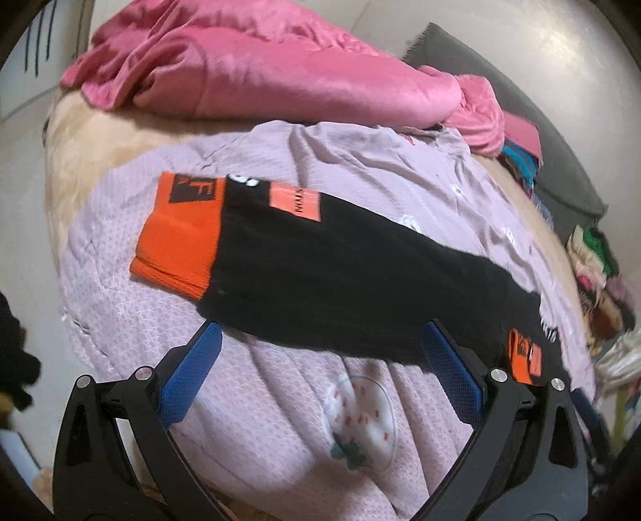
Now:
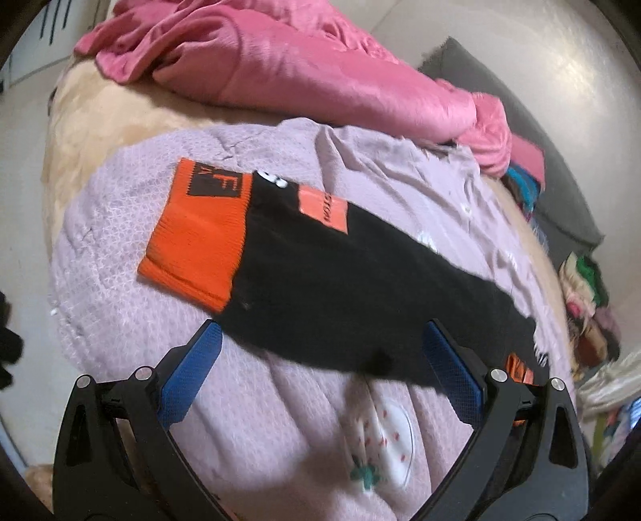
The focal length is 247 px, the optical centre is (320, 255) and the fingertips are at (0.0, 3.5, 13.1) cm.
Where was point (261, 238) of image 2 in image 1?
[235, 234]
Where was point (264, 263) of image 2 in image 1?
[240, 255]
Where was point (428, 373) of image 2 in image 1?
[412, 350]
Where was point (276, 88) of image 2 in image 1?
[246, 97]
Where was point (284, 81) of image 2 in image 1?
[252, 89]
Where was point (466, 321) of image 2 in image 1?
[456, 298]
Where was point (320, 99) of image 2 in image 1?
[291, 101]
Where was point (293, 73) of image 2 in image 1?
[260, 80]
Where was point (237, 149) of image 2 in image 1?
[214, 157]
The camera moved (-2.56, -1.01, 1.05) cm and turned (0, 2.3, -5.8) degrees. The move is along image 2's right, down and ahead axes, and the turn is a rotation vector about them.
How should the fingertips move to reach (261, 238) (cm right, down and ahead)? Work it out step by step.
Match in image 1: (235, 234)
Lens distortion: small
Corrected for the turn = (235, 234) rotated by (0, -2.3, 5.8) degrees = (226, 225)
Shift in x = 226 - 261 = -35 px
Pixels from centre = 226 - 320 = -94 px
Depth = (focal length · move right - pixels from centre · move ahead) / shift = (247 · (-2.56) - (-94) · 1.05) / (-35) = (-632.32 - (-98.7)) / (-35) = -533.62 / (-35) = 15.2 cm
Right of the camera = (x - centre x) · depth / focal length = (261 - 320) · 15.2 / 247 = -3.6 cm
Down from the camera = (y - centre y) · depth / focal length = (238 - 255) · 15.2 / 247 = -1.0 cm
Offset = (right, down, depth) - fingertips = (-3.6, -1.0, 15.2) - (0.0, 3.5, 13.1) = (-3.6, -4.5, 2.1) cm
Would closing now pinch that exact spot? no
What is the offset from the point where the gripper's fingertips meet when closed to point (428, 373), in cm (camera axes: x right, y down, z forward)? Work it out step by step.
Match in image 1: (412, 350)
Lens distortion: too large to triangulate
Depth by eye ≈ 14.7 cm
Right of the camera ≈ 7.6 cm
Down from the camera ≈ 8.3 cm
Offset = (right, down, depth) - fingertips = (7.6, 8.3, 14.7) - (0.0, 3.5, 13.1) = (7.6, 4.8, 1.6) cm
Would closing now pinch that exact spot? no
